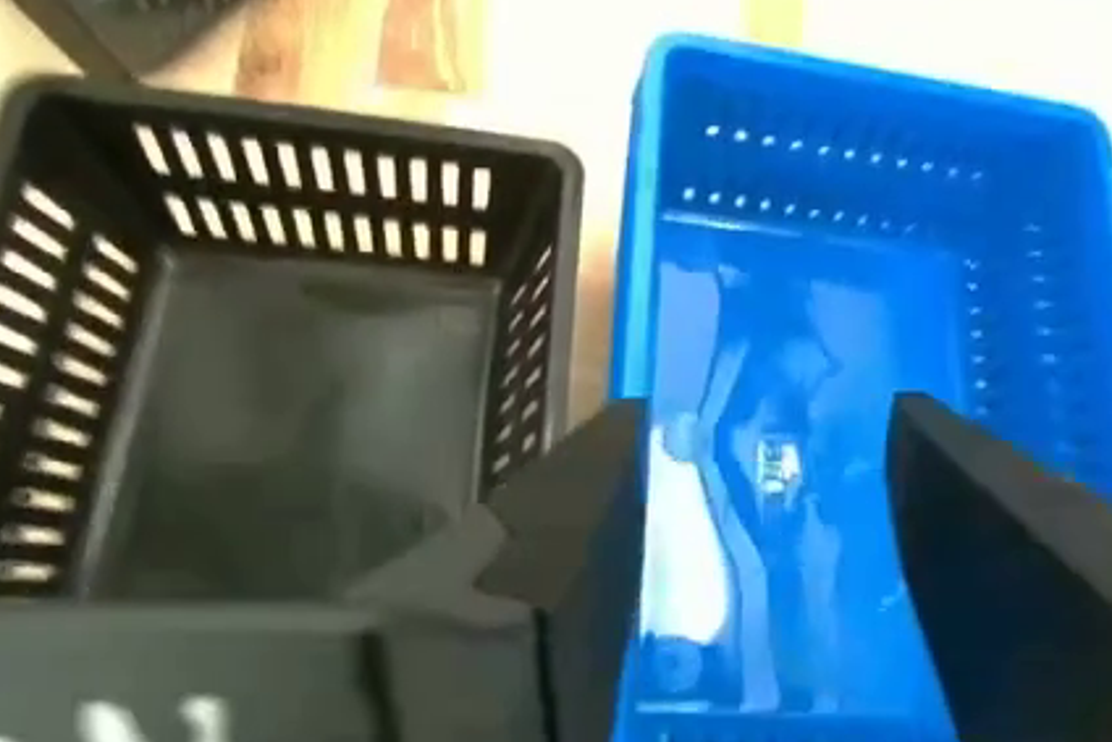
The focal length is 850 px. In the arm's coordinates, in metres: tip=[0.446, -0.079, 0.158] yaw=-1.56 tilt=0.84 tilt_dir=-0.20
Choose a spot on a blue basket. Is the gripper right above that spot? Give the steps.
Blue basket: at (861, 339)
Going straight down, the gripper lands at: (592, 582)
Error right in the picture ≈ 0.075 m
Error up in the picture ≈ 0.070 m
Picture right, in the arm's axes = (cos(yaw), sin(yaw)) = (cos(-1.56), sin(-1.56)) = (0.011, -1.000)
Picture up, in the arm's axes = (-sin(yaw), cos(yaw)) = (1.000, 0.011)
Move = error right × picture right + error up × picture up = 0.075 × (0.011, -1.000) + 0.070 × (1.000, 0.011) = (0.071, -0.074) m
Target = tip + move = (0.446, -0.079) + (0.071, -0.074) = (0.517, -0.153) m
Length of the move = √(0.071² + (-0.074)²) = 0.103 m
Lined up (within 0.02 m)? 0.103 ≥ 0.02, so no
